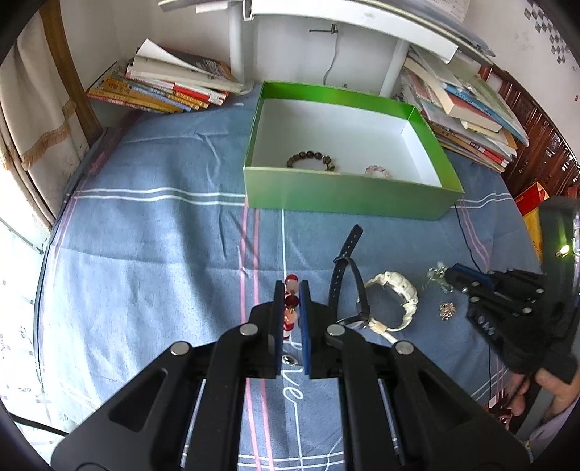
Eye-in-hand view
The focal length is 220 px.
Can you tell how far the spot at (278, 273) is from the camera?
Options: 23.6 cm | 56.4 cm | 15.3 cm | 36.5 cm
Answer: 23.6 cm
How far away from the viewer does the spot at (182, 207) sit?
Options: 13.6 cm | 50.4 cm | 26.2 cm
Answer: 26.2 cm
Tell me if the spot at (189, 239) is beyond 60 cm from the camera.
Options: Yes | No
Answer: No
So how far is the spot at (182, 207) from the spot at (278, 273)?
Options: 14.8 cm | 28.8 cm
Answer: 14.8 cm
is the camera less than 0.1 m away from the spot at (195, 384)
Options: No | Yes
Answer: Yes
